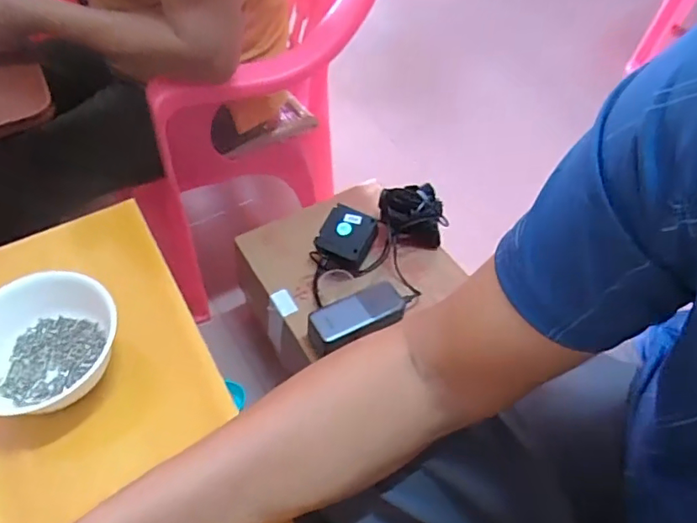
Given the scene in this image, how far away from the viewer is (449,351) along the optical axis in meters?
0.33

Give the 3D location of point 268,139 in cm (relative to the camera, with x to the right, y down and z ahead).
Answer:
(-12.9, -19.7, 85.7)

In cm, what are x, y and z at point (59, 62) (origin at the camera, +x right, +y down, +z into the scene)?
(-39.6, -27.2, 71.5)

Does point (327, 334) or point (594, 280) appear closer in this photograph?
point (594, 280)

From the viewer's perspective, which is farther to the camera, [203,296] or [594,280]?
[203,296]

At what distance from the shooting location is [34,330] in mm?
425

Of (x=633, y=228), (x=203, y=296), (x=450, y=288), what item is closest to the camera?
(x=633, y=228)

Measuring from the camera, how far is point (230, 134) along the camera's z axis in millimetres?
790

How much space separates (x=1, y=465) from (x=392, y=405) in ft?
0.93

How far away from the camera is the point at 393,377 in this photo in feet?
1.12

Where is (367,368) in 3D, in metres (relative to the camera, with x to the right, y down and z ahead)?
(0.012, 0.068, 0.339)

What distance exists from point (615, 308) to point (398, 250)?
22.79 inches

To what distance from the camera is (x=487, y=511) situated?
0.41 metres

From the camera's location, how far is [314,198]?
3.208 feet

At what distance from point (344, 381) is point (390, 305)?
39.8cm

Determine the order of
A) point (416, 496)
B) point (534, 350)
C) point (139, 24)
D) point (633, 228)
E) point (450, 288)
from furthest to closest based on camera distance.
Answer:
point (450, 288) > point (139, 24) > point (416, 496) > point (534, 350) > point (633, 228)

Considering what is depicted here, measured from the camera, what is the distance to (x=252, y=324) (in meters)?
1.00

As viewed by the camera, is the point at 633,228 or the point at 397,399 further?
the point at 397,399

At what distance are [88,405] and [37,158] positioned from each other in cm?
43.2

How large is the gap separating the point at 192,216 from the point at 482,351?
99.9 centimetres

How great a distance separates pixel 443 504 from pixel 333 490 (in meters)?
0.12

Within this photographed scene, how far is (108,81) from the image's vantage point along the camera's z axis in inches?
29.70

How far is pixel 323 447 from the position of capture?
1.054ft
